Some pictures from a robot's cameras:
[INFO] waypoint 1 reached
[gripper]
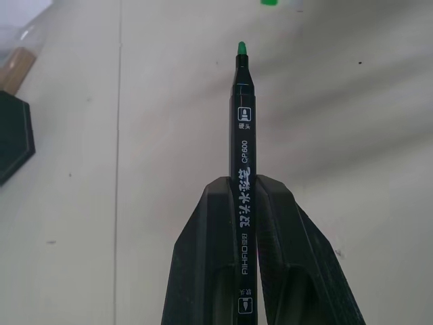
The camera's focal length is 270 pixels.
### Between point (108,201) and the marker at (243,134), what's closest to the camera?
The marker at (243,134)

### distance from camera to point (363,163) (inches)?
6.1 inches

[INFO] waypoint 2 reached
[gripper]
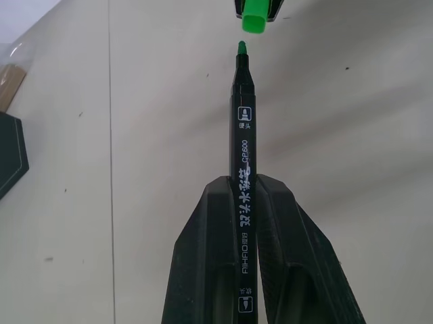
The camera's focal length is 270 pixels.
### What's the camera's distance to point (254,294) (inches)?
3.3 inches

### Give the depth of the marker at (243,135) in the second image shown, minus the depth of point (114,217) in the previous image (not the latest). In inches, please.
-6.1 inches

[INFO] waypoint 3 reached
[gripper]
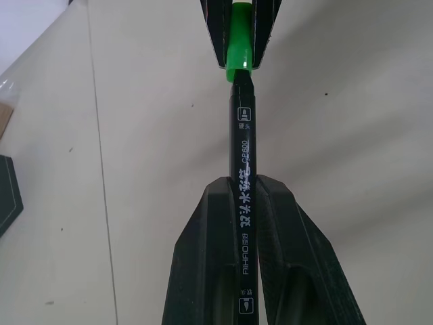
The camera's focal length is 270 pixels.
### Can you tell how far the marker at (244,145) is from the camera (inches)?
3.8 inches

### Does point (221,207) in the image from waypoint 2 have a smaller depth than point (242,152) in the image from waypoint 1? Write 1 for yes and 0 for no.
1

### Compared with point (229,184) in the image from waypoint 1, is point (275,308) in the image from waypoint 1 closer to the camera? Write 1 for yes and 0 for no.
1

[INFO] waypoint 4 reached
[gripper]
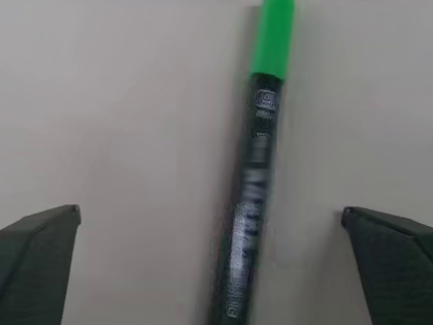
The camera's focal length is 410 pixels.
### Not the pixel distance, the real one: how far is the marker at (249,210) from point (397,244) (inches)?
1.6 inches

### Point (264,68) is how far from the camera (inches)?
4.8 inches

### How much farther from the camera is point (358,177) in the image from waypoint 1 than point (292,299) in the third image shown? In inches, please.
3.6 inches

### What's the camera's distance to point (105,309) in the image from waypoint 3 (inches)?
9.3 inches

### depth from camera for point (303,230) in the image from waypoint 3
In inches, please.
2.7 inches

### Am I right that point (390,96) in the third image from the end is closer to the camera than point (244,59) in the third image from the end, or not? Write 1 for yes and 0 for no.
0

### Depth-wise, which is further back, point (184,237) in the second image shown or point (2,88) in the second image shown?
Point (2,88) in the second image shown

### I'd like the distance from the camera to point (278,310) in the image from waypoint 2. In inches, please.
2.5 inches

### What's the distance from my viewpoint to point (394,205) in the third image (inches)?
5.7 inches

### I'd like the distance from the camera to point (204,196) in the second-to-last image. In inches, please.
3.1 inches

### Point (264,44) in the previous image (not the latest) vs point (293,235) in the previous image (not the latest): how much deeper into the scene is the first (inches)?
1.6 inches

